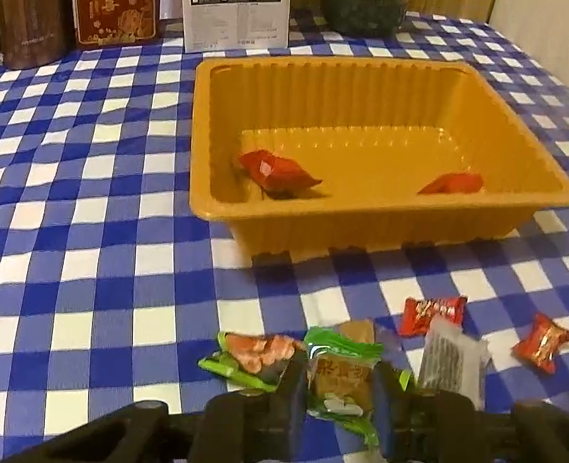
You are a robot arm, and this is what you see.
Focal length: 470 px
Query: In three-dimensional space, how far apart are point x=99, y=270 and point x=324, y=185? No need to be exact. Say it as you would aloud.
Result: seven inches
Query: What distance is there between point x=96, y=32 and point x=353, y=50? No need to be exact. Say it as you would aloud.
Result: thirteen inches
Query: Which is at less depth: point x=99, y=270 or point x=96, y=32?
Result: point x=99, y=270
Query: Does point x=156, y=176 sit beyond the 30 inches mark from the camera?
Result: no
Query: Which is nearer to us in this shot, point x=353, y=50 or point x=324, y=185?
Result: point x=324, y=185
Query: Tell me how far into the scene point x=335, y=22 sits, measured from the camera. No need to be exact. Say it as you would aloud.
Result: twenty-four inches
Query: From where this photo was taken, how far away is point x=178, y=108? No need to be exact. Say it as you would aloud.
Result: eighteen inches
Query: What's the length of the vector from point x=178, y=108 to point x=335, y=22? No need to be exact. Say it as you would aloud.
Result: eleven inches
